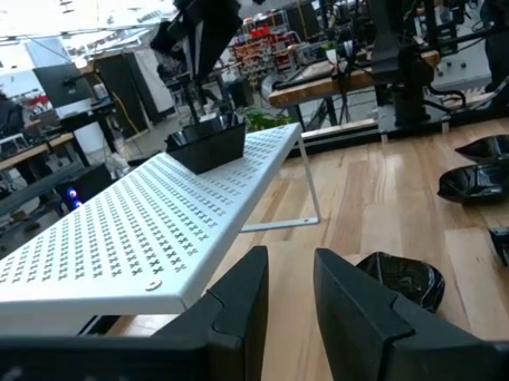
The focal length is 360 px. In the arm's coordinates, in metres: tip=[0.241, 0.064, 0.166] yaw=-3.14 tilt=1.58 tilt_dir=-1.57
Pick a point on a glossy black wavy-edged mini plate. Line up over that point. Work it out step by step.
Glossy black wavy-edged mini plate: pixel (480, 183)
Where the gripper would land: below the picture
Gap right in the picture ≈ 0.214 m
Gap up in the picture ≈ 0.312 m
Picture right, in the arm's axes = (cos(yaw), sin(yaw)) = (cos(-3.14), sin(-3.14)) = (-1.000, -0.002)
Picture up, in the arm's axes = (-sin(yaw), cos(yaw)) = (0.002, -1.000)
Move = gap right × picture right + gap up × picture up = 0.214 × (-1.000, -0.002) + 0.312 × (0.002, -1.000) = (-0.213, -0.312) m
Target = tip + move = (0.241, 0.064) + (-0.213, -0.312) = (0.028, -0.248) m
Distance to move = √((-0.213)² + (-0.312)²) = 0.378 m
Lined up to begin with (within 0.02 m)? 0.378 ≥ 0.02, so no
